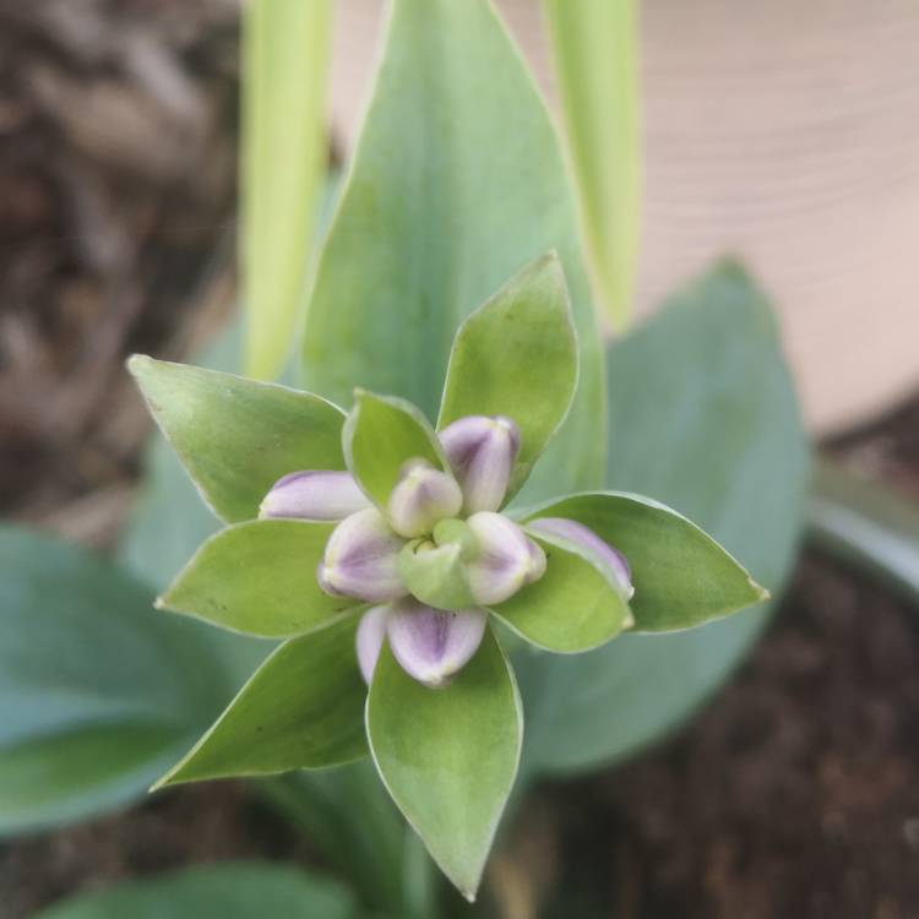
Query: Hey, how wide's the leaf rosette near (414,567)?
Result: Roughly 8.3 cm
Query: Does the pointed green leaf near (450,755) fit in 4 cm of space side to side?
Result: Yes
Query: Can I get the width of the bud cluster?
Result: Roughly 3.9 cm
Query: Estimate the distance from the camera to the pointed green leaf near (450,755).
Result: Roughly 25.6 cm
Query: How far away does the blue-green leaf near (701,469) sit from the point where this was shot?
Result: Roughly 41.8 cm
